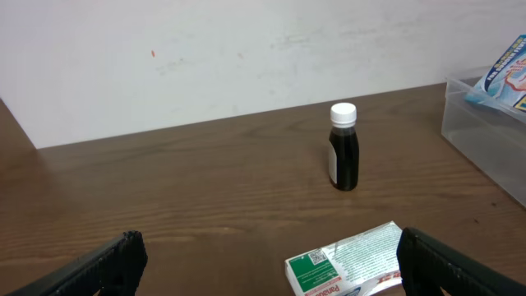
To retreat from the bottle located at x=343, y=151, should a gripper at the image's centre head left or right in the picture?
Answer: left
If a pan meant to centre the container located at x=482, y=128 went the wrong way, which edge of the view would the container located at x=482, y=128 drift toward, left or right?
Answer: right
